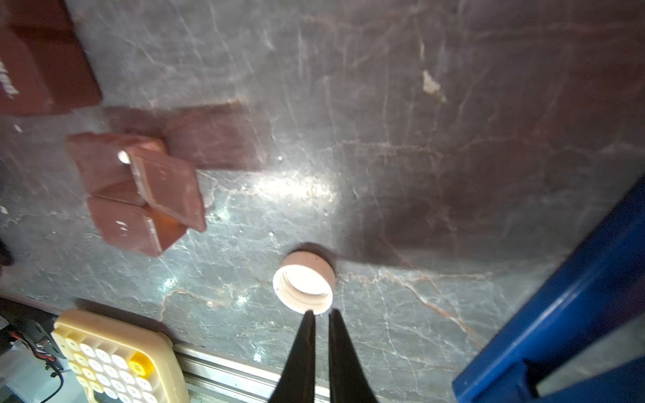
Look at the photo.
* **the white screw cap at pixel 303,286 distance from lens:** 12.8 centimeters
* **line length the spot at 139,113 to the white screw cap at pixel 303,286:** 11.9 centimeters
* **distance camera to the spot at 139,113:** 11.2 centimeters
